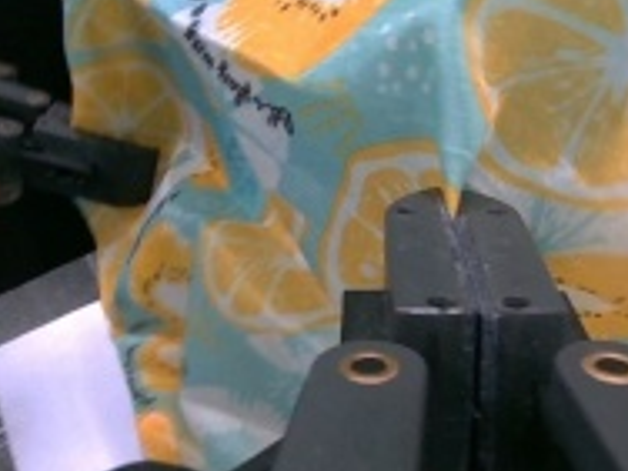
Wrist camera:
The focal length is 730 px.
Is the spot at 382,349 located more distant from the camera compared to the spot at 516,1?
Nope.
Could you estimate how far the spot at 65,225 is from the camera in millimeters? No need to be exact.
~1424 millimeters.
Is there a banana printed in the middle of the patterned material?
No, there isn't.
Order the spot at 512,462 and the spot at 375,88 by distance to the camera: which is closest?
The spot at 512,462.
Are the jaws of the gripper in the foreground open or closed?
They are closed, pinching the patterned material.
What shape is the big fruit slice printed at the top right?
It is round, like a wheel with segments.
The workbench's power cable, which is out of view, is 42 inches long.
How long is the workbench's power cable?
The power cable is 42 inches long.
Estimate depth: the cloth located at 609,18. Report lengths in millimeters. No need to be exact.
~113 millimeters.
